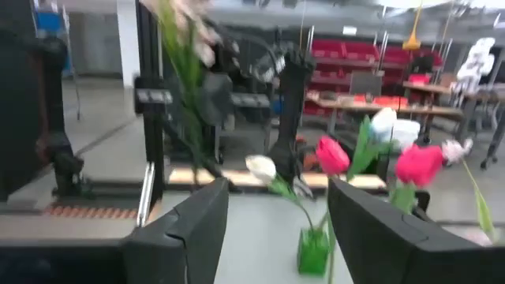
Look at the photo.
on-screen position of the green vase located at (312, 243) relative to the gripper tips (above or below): below
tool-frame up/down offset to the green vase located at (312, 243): down: 290 mm
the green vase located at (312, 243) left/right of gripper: right
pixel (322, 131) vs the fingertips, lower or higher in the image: higher
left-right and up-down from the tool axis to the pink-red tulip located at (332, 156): right: 80 mm, down: 62 mm
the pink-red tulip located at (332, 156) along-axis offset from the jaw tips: 174 mm
